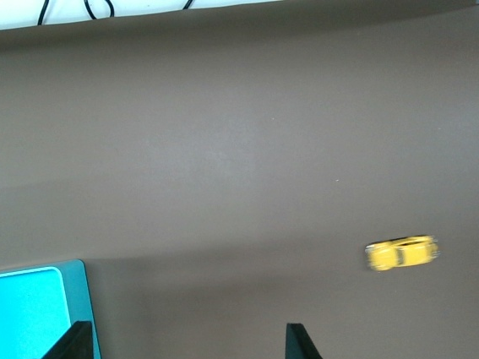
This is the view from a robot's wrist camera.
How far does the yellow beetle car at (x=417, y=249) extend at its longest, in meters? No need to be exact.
0.12 m.

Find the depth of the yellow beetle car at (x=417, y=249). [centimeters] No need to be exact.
55 cm.

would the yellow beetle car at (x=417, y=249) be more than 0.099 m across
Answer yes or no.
No.

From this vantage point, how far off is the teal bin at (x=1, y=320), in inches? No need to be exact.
22 in.

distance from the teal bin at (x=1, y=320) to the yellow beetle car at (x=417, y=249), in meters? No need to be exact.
0.73 m.

